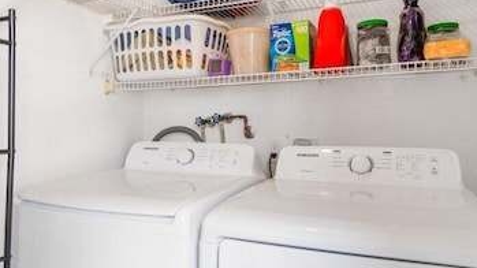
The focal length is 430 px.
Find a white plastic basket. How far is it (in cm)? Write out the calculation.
Pixel: (168, 47)
Edge pixels: (114, 56), (224, 38)
Size in the image = sqrt((224 - 114)^2 + (56 - 38)^2) = 111 px
Actual size ≈ 40.7 cm
Depth = focal length * actual size / size in the image = 430 * 40.7 / 111 = 157.7 cm
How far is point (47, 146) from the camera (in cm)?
144.0
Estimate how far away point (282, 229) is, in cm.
90.7
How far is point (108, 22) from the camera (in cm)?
168.1
